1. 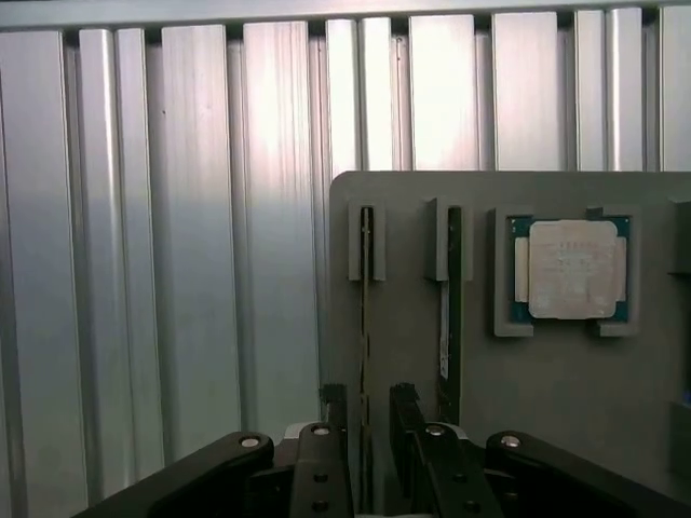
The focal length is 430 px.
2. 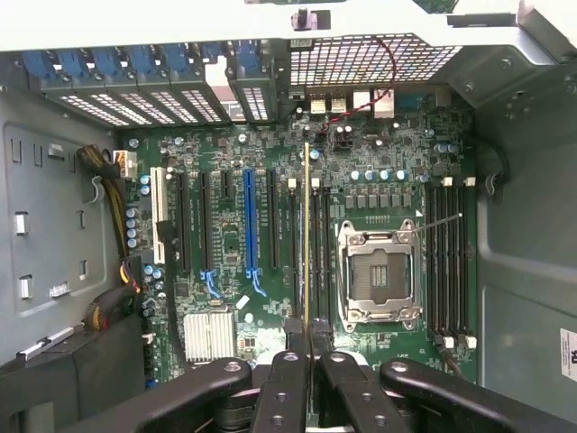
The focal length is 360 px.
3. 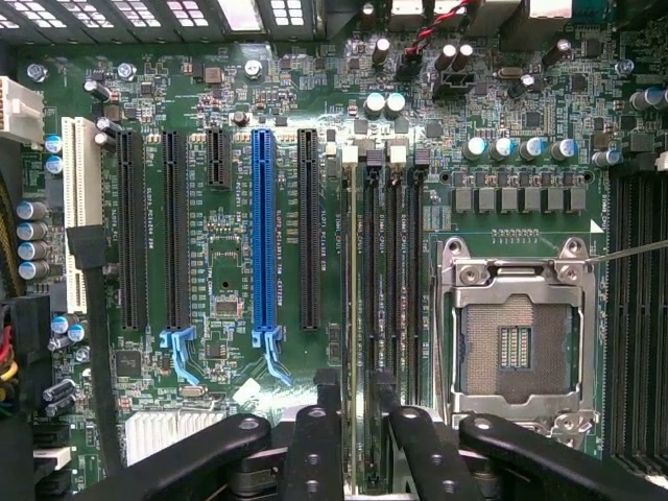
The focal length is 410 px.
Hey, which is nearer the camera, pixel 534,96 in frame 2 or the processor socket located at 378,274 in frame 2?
pixel 534,96 in frame 2
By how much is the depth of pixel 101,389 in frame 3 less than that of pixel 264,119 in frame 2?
0.124m
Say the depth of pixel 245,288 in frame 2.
roughly 0.329m
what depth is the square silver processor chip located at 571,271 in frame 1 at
roughly 0.183m
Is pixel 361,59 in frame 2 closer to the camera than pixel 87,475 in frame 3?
no
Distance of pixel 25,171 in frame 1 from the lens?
roughly 0.207m
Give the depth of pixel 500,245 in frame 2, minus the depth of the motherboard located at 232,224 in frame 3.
0.106m
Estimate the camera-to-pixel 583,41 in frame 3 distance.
roughly 0.188m
